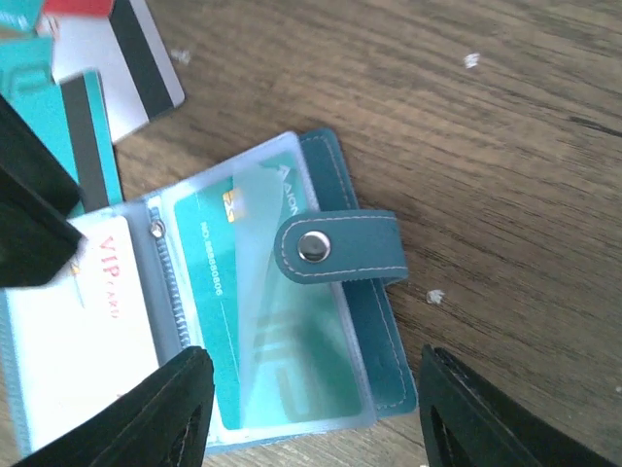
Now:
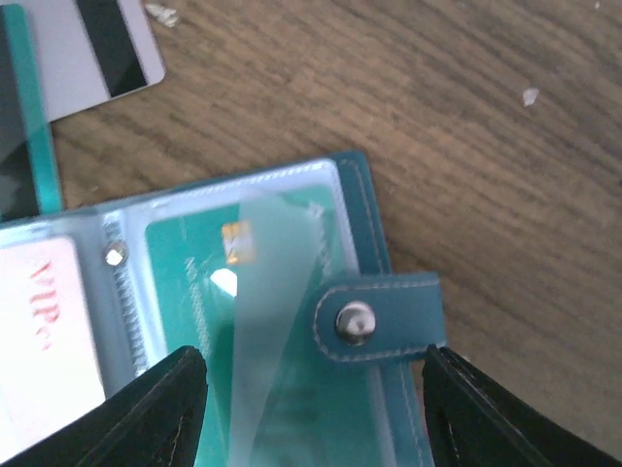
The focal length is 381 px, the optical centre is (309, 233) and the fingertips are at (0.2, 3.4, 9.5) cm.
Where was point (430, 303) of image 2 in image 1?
[383, 231]
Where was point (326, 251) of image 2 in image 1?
[294, 200]
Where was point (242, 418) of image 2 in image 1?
[246, 341]
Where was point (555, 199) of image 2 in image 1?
[507, 143]
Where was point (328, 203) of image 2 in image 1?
[293, 164]
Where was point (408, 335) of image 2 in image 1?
[362, 256]
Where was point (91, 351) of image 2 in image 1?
[141, 295]
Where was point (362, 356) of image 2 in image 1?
[322, 273]
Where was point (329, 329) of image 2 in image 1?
[293, 253]
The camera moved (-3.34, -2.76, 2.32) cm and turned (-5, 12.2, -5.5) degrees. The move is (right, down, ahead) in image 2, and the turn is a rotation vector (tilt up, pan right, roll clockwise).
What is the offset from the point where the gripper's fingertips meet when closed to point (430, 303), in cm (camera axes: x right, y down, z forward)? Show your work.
In image 1: (383, 231)
Lens distortion: small
Corrected for the turn = (383, 231) rotated by (5, -12.2, 5.5) degrees = (303, 201)
Disparity in x = 303 - 430 = -127 px
Pixels from centre = 303 - 309 = -6 px
Depth = (focal length · move right - pixels from centre · move ahead) / disparity = (381 · (-3.34) - (-6) · 2.32) / (-127) = (-1272.54 - (-13.92)) / (-127) = -1258.62 / (-127) = 9.9 cm
Right of the camera = (x - centre x) · depth / focal length = (430 - 309) · 9.9 / 381 = 3.1 cm
Down from the camera = (y - centre y) · depth / focal length = (303 - 233) · 9.9 / 381 = 1.8 cm
Offset = (right, down, depth) - fingertips = (3.1, 1.8, 9.9) - (0.2, 3.4, 9.5) = (2.9, -1.6, 0.4) cm
Between the fingers? maybe
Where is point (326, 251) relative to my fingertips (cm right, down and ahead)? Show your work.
In image 1: (294, 200)
Lens distortion: small
Corrected for the turn = (294, 200) rotated by (5, -12.2, 5.5) degrees = (215, 159)
Disparity in x = 215 - 326 = -111 px
Pixels from centre = 215 - 309 = -94 px
Depth = (focal length · move right - pixels from centre · move ahead) / disparity = (381 · (-3.34) - (-94) · 2.32) / (-111) = (-1272.54 - (-218.08)) / (-111) = -1054.46 / (-111) = 9.5 cm
Right of the camera = (x - centre x) · depth / focal length = (326 - 309) · 9.5 / 381 = 0.4 cm
Down from the camera = (y - centre y) · depth / focal length = (251 - 233) · 9.5 / 381 = 0.4 cm
Offset = (right, down, depth) - fingertips = (0.4, 0.4, 9.5) - (0.2, 3.4, 9.5) = (0.2, -3.0, 0.0) cm
Between the fingers? no
